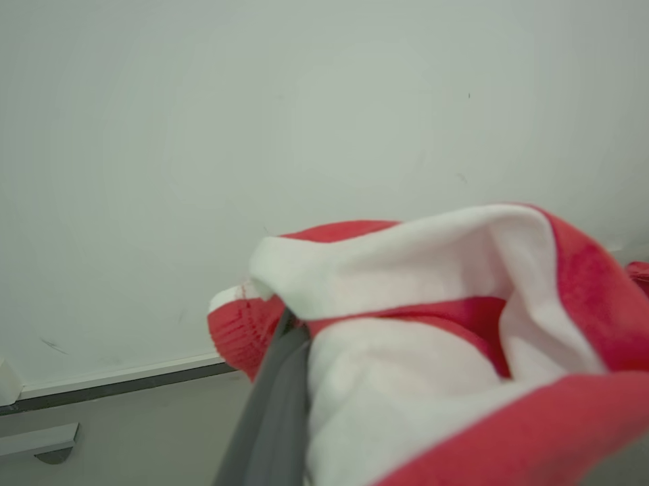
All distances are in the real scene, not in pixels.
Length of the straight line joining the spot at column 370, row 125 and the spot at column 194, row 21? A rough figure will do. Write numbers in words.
Thirty-three centimetres
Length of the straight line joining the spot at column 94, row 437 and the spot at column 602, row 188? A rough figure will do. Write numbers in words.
One hundred thirty-four centimetres
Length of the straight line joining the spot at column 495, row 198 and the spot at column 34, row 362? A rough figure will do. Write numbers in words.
One hundred nine centimetres
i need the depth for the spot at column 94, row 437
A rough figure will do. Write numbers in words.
Sixty-five centimetres
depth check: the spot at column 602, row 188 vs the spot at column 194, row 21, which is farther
The spot at column 602, row 188
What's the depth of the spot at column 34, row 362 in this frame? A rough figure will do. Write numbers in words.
Sixty-six centimetres
